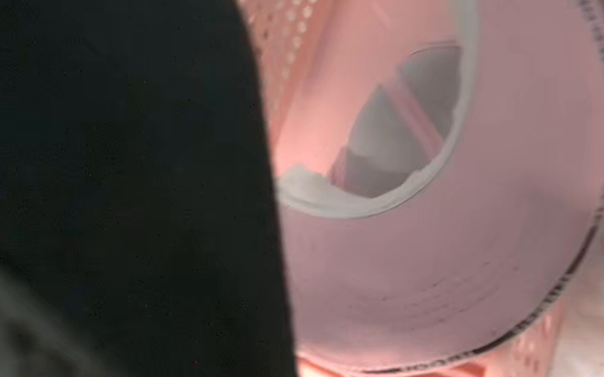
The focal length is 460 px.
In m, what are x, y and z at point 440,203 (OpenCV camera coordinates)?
(0.053, 0.006, 0.185)

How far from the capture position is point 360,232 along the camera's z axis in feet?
0.685

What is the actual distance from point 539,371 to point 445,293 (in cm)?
7.3

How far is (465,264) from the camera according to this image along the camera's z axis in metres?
0.172

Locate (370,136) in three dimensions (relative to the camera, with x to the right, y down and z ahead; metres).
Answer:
(0.043, -0.030, 0.303)

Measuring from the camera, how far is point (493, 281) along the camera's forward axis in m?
0.162

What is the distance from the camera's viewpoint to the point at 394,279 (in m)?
0.189

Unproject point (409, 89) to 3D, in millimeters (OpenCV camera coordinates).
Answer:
(66, -57, 300)

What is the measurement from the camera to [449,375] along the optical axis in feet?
0.560

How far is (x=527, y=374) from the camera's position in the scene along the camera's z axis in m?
0.194

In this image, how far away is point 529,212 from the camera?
0.516 ft

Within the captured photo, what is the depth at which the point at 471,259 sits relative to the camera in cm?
17.1

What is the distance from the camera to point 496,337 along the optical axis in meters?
0.152
